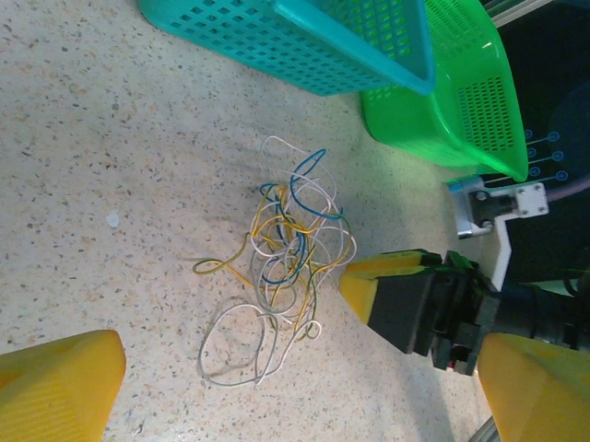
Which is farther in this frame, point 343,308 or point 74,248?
point 343,308

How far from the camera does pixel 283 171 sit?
1.034 ft

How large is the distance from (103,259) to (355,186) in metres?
0.263

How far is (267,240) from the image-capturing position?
28.7 cm

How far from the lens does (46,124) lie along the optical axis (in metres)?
0.191

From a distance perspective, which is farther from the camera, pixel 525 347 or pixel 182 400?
pixel 182 400

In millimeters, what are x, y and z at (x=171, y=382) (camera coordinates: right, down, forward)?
(-75, 98, 214)

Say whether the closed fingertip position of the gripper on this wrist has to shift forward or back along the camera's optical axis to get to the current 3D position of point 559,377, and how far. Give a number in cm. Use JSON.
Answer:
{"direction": "back", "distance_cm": 2.6}

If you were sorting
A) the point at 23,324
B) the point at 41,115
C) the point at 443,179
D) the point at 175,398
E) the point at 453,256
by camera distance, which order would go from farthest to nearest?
the point at 443,179, the point at 453,256, the point at 175,398, the point at 41,115, the point at 23,324

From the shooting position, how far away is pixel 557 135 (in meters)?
0.641

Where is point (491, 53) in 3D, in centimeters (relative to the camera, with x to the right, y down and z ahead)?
(33.5, -28.4, 60.4)

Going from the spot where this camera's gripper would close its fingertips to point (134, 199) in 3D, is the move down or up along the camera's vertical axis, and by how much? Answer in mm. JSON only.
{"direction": "up", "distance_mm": 47}

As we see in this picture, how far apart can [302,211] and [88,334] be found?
247 millimetres

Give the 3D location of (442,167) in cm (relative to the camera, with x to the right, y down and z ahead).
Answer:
(23.6, -8.6, 57.3)

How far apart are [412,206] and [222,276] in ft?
1.021

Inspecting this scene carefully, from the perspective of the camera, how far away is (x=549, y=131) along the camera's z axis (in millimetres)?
649

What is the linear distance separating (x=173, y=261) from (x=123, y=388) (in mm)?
76

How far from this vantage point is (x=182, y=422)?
215mm

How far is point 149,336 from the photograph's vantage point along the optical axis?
0.690ft

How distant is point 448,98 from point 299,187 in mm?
449

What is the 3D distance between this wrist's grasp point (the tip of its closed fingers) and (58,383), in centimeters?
5.3

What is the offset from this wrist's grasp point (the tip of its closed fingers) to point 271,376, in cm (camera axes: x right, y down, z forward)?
(-1.9, 8.2, 17.4)

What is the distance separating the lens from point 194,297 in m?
0.235

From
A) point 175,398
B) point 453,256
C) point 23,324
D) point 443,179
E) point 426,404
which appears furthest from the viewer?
point 443,179

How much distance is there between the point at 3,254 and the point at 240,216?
144 millimetres

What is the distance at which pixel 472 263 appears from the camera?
0.278 meters
